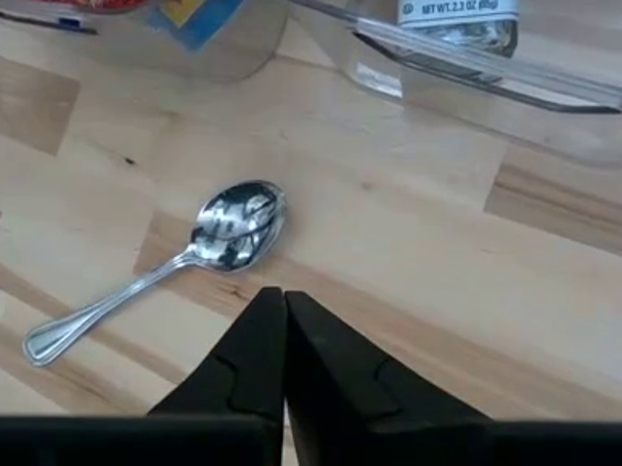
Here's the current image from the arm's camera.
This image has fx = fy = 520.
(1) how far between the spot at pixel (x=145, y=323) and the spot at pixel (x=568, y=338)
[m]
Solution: Around 0.196 m, point to point.
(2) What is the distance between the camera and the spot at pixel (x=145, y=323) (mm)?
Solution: Maybe 271 mm.
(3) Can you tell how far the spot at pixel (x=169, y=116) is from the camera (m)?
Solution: It's 0.274 m away.
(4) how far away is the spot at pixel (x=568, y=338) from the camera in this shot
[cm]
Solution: Close to 22.9 cm.
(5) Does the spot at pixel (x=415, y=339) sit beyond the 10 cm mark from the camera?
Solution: Yes.
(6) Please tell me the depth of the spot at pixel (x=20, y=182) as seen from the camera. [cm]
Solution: Close to 29.4 cm.
